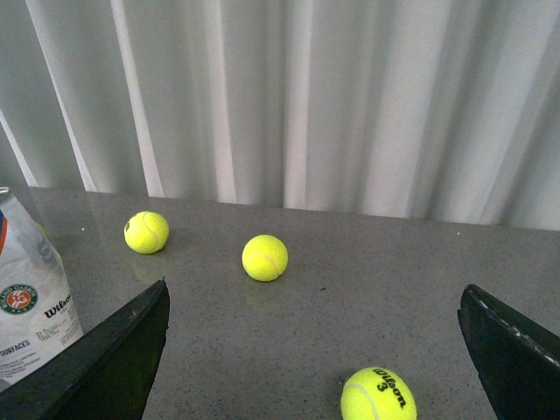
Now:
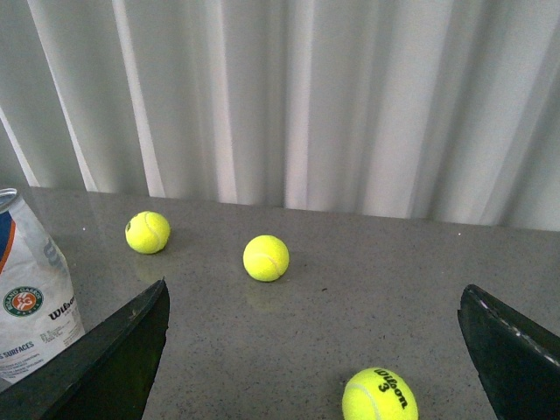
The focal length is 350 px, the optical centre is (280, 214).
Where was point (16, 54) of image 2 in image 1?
[14, 54]
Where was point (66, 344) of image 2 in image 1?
[63, 342]
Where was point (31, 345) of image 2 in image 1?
[27, 343]
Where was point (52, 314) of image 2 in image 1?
[47, 312]
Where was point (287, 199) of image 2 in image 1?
[286, 199]
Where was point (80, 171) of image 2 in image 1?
[78, 171]
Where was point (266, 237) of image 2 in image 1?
[265, 237]
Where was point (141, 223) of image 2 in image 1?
[140, 223]
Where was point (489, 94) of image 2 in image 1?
[488, 94]
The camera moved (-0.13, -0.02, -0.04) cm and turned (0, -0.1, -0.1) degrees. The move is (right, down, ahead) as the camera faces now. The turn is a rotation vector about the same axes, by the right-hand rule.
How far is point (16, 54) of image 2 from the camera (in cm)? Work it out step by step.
Match in image 1: (14, 54)
Lens distortion: small
Corrected for the turn = (14, 54) rotated by (0, 0.1, 0.1) degrees = (15, 54)
Disparity in x = 15 - 16 = -1 px, too small to triangulate
Depth by eye ~ 62.8 cm
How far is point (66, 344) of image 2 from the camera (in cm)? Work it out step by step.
Match in image 1: (63, 342)
Lens distortion: small
Corrected for the turn = (63, 342) rotated by (0, 0.1, 0.1) degrees = (64, 341)
Disparity in y = 341 - 344 = -3 px, too small to triangulate
Depth by eye ~ 31.6 cm
